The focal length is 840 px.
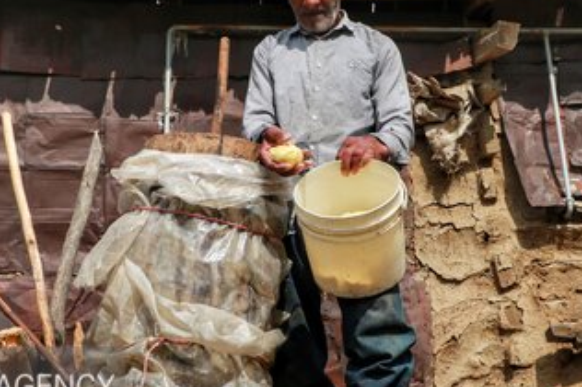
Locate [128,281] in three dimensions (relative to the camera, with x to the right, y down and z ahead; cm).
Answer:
(-57, 31, 296)

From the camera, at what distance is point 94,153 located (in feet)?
11.1

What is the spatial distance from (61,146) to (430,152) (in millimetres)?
2408

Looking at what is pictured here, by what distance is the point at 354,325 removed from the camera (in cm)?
322

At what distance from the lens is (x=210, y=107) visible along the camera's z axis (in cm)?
549

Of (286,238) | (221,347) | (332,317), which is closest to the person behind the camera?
(221,347)

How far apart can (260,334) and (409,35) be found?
129 inches

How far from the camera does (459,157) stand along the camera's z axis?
5.59 m

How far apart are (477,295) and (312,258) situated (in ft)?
8.97

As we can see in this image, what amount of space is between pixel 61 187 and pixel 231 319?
2735 mm

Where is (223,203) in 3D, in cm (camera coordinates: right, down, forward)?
(-24, 4, 303)

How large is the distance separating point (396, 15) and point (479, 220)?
150cm

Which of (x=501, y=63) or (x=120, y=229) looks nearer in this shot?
(x=120, y=229)

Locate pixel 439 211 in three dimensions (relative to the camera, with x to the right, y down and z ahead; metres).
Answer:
(0.99, 0.12, 5.63)

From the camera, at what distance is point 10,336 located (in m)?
2.93

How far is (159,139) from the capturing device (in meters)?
3.20

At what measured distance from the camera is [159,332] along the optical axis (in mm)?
2875

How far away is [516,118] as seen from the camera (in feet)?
18.9

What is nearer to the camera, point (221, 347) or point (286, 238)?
point (221, 347)

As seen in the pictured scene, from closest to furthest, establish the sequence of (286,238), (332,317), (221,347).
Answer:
(221,347) < (286,238) < (332,317)

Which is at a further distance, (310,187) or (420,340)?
(420,340)

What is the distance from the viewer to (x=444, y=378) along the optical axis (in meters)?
5.44

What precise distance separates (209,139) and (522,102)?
10.8 ft
